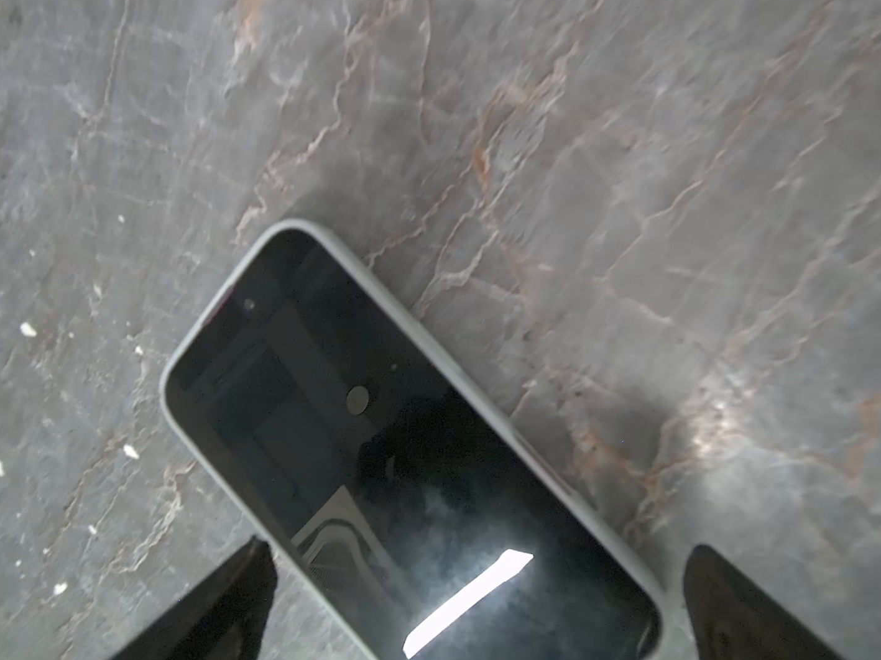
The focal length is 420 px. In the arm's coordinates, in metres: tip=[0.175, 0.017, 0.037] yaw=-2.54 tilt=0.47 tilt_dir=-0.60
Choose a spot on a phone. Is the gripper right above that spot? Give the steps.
Phone: pixel (474, 576)
Spot straight below the gripper: (488, 520)
Offset right in the picture ≈ -0.005 m
Offset up in the picture ≈ -0.016 m
Picture right, in the arm's axes = (cos(yaw), sin(yaw)) = (cos(-2.54), sin(-2.54)) = (-0.824, -0.566)
Picture up, in the arm's axes = (-sin(yaw), cos(yaw)) = (0.566, -0.824)
Move = offset right · picture right + offset up · picture up = -0.005 · (-0.824, -0.566) + (-0.016) · (0.566, -0.824) = (-0.005, 0.016) m
Goal = tip + move = (0.175, 0.017) + (-0.005, 0.016) = (0.170, 0.033) m
Distance to move = √((-0.005)² + 0.016²) = 0.017 m
Lined up (within 0.02 m)? 0.017 < 0.02, so yes
